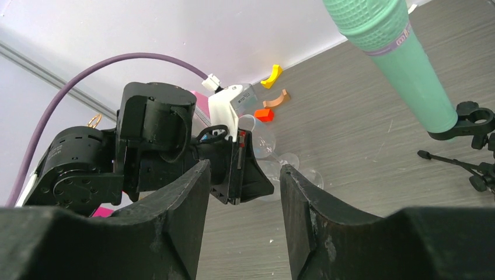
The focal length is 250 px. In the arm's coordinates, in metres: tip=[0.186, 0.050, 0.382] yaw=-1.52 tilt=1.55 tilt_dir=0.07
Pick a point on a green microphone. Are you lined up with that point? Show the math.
Green microphone: at (397, 64)
Spot straight below the gripper: (386, 271)
Offset right in the image ≈ 0.103 m
Offset up in the image ≈ 0.090 m
Image right, in the arm's axes = (cos(yaw), sin(yaw)) = (cos(-1.52), sin(-1.52)) = (0.051, -0.999)
Image up, in the arm's axes = (-sin(yaw), cos(yaw)) = (0.999, 0.051)
Move = offset right · image right + offset up · image up = 0.103 · (0.051, -0.999) + 0.090 · (0.999, 0.051) = (0.095, -0.098) m
New position = tip + move = (0.186, 0.050) + (0.095, -0.098) = (0.281, -0.048) m
Length of the move = √(0.095² + (-0.098)²) = 0.136 m
Lined up (within 0.02 m)? 0.136 ≥ 0.02, so no
